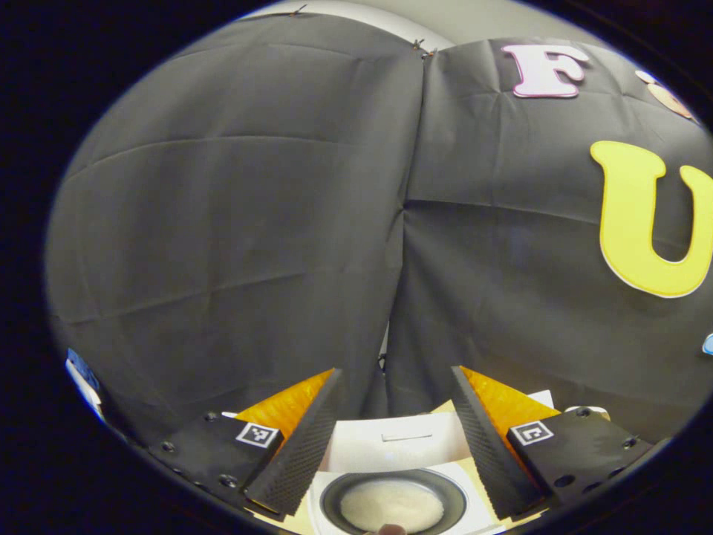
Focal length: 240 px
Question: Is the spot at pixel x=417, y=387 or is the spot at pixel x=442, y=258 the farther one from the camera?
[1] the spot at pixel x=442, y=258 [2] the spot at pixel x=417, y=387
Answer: [2] the spot at pixel x=417, y=387

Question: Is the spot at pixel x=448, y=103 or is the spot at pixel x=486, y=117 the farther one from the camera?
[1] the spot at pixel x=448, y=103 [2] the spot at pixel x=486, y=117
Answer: [1] the spot at pixel x=448, y=103

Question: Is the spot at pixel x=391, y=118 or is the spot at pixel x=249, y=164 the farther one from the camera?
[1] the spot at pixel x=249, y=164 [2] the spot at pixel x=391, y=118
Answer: [2] the spot at pixel x=391, y=118

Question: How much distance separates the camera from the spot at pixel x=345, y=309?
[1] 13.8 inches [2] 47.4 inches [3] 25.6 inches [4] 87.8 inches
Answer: [3] 25.6 inches

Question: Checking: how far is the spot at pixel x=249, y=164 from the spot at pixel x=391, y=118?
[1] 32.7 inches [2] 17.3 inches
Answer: [2] 17.3 inches

